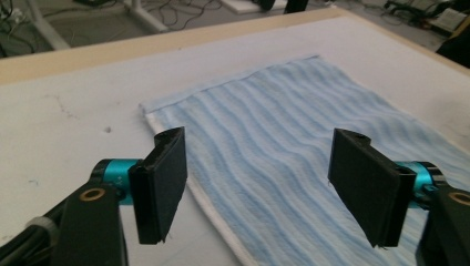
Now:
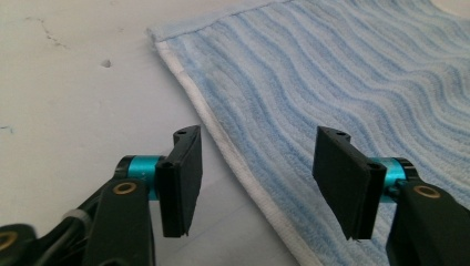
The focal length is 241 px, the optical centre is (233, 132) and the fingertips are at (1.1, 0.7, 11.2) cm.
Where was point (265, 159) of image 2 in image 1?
[223, 198]
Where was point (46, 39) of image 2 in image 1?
[60, 111]
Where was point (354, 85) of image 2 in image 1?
[290, 142]
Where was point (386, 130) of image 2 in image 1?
[309, 173]
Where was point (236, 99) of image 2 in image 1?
[204, 155]
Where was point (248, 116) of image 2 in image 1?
[212, 168]
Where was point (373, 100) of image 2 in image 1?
[300, 152]
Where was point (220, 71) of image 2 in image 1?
[192, 135]
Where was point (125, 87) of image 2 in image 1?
[122, 148]
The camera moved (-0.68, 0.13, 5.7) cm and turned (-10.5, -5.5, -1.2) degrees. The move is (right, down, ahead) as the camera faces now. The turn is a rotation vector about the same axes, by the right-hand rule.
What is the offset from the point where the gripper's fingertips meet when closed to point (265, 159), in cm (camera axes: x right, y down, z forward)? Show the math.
Match in image 1: (223, 198)
Lens distortion: small
Without the rotation = (223, 198) rotated by (10.5, 5.5, 1.2) degrees = (245, 152)
Shift in x = 245 - 265 = -20 px
Pixels from centre = 245 - 233 = 12 px
Depth = (focal length × move right - pixels from centre × move ahead) / shift = (241 × (-0.68) - 12 × 5.7) / (-20) = (-163.88 - 68.4) / (-20) = -232.28 / (-20) = 11.6 cm
Right of the camera = (x - centre x) × depth / focal length = (265 - 233) × 11.6 / 241 = 1.5 cm
Down from the camera = (y - centre y) × depth / focal length = (159 - 132) × 11.6 / 241 = 1.3 cm
Offset = (right, down, depth) - fingertips = (1.5, 1.3, 11.6) - (1.1, 0.7, 11.2) = (0.4, 0.6, 0.4) cm
Between the fingers? yes
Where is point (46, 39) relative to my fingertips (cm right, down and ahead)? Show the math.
Match in image 1: (60, 111)
Lens distortion: small
Without the rotation = (60, 111) rotated by (10.5, 5.5, 1.2) degrees = (89, 65)
Shift in x = 89 - 46 = 43 px
Pixels from centre = 89 - 233 = -144 px
Depth = (focal length × move right - pixels from centre × move ahead) / shift = (241 × (-0.68) - (-144) × 5.7) / 43 = (-163.88 - (-820.8)) / 43 = 656.92 / 43 = 15.3 cm
Right of the camera ≈ -12.1 cm
Down from the camera ≈ -6.0 cm
Offset = (right, down, depth) - fingertips = (-12.1, -6.0, 15.3) - (1.1, 0.7, 11.2) = (-13.2, -6.7, 4.1) cm
Between the fingers? no
